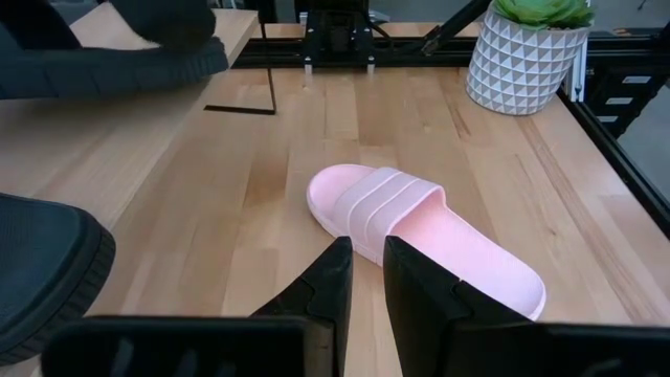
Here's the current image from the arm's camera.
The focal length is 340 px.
Relative to the camera, the point at <227, 159> sits at a depth of 44.1cm.
The distance from the camera to the point at <469, 78> exceeds that to the point at <561, 294> by 20.1cm.
Measured from the camera, the point at <184, 233> sits behind the point at <103, 67> by 14.5cm.
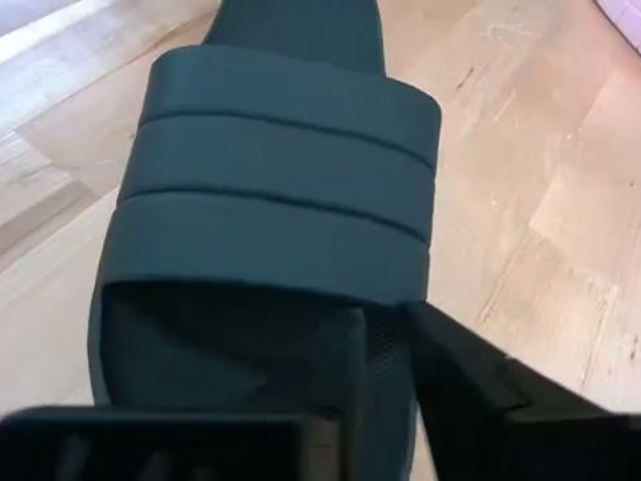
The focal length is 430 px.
Relative to the camera, the point at <239, 246> sits at a depth of 9.3cm.
The distance from the camera to the point at <620, 237> exceeds that to the point at <552, 385> by 13.3cm.
Measured from the camera, the point at <610, 158> sits behind the point at <295, 243> by 12.8cm.
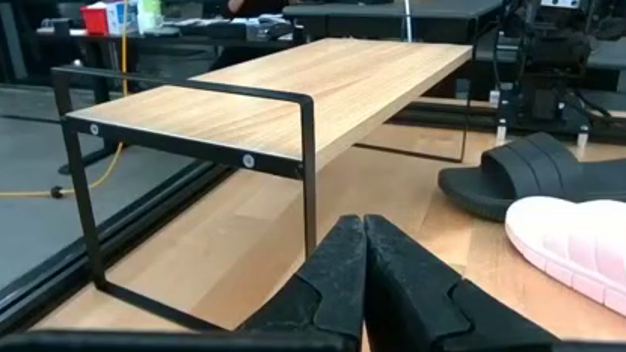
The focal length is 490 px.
Relative to the camera, the point at <389, 259> sits at a depth of 8.2cm.
The distance from the camera to the point at <335, 172> exceeds that to the point at <611, 293> by 25.0cm.
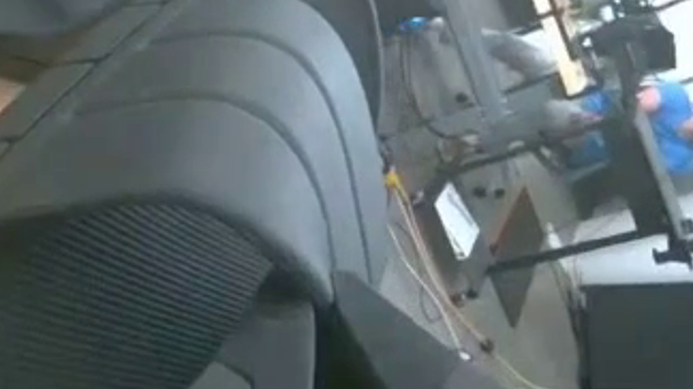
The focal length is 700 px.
Relative to the camera, the point at <516, 366> sits at a depth of 341.8cm.
The distance from the camera to the point at <632, 372> exceeds that to the point at <537, 13> by 128.6cm.
